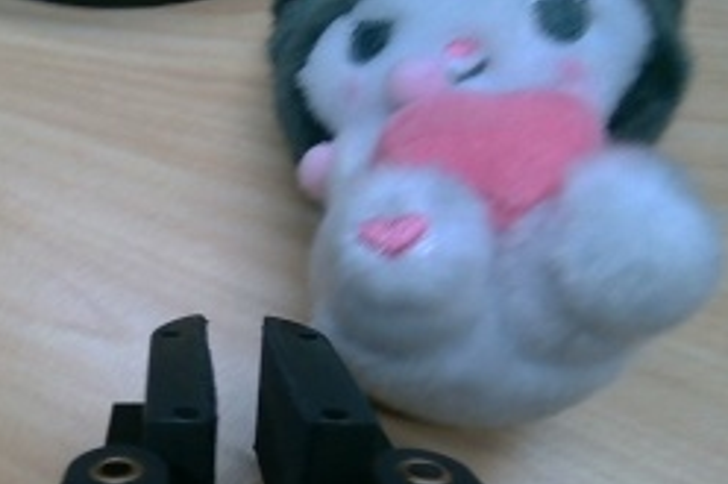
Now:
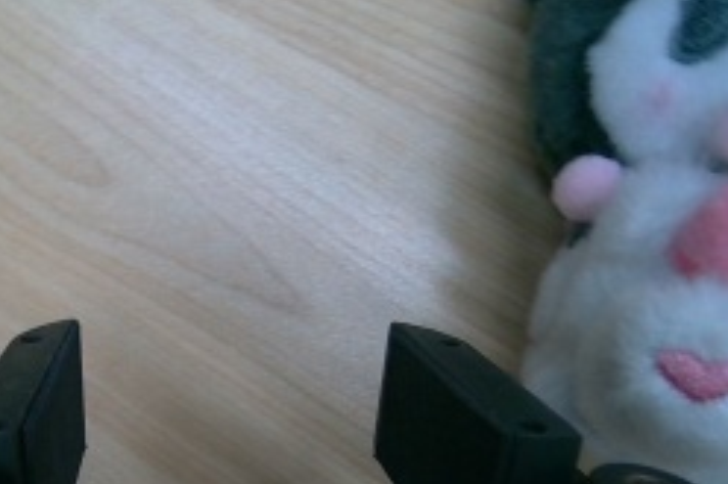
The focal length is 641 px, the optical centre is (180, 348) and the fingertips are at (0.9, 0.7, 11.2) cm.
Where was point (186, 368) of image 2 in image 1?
[16, 397]
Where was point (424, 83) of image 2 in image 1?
[217, 157]
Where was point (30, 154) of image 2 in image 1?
out of view
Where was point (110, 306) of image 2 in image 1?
out of view
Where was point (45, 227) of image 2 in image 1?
out of view
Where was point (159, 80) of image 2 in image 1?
out of view
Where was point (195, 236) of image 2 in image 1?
[24, 287]
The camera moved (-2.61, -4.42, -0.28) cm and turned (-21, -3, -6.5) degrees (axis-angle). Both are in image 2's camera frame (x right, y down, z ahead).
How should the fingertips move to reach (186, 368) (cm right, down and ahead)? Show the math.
Same point in image 1: (16, 397)
Lens distortion: small
With the camera's turn undone = (16, 397) rotated by (21, 3, 6.5) degrees = (54, 140)
Shift in y = 140 − 368 = -228 px
Pixels from centre = 140 − 348 = -208 px
Depth = (focal length × move down − pixels from centre × move ahead) ÷ shift = (641 × (-4.42) − (-208) × (-0.28)) ÷ (-228) = (-2833.22 − 58.24) ÷ (-228) = -2891.46 ÷ (-228) = 12.7 cm
Right of the camera = (x − centre x) × depth ÷ focal length = (186 − 180) × 12.7 ÷ 641 = 0.1 cm
Down from the camera = (y − centre y) × depth ÷ focal length = (368 − 348) × 12.7 ÷ 641 = 0.4 cm
From the fingertips = (right, down, depth) − fingertips = (0.1, 0.4, 12.7) − (0.9, 0.7, 11.2) = (-0.8, -0.3, 1.5) cm
Between the fingers? maybe
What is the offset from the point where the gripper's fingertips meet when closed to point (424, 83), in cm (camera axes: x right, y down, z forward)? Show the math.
Same point in image 1: (217, 157)
Lens distortion: small
With the camera's turn undone = (217, 157) rotated by (21, 3, 6.5) degrees = (304, -138)
Shift in y = -138 − 83 = -221 px
Pixels from centre = -138 − 348 = -486 px
Depth = (focal length × move down − pixels from centre × move ahead) ÷ shift = (641 × (-4.42) − (-486) × (-0.28)) ÷ (-221) = (-2833.22 − 136.08) ÷ (-221) = -2969.3 ÷ (-221) = 13.4 cm
Right of the camera = (x − centre x) × depth ÷ focal length = (424 − 180) × 13.4 ÷ 641 = 5.1 cm
Down from the camera = (y − centre y) × depth ÷ focal length = (83 − 348) × 13.4 ÷ 641 = -5.5 cm
From the fingertips = (right, down, depth) − fingertips = (5.1, -5.5, 13.4) − (0.9, 0.7, 11.2) = (4.2, -6.2, 2.2) cm
Between the fingers? no
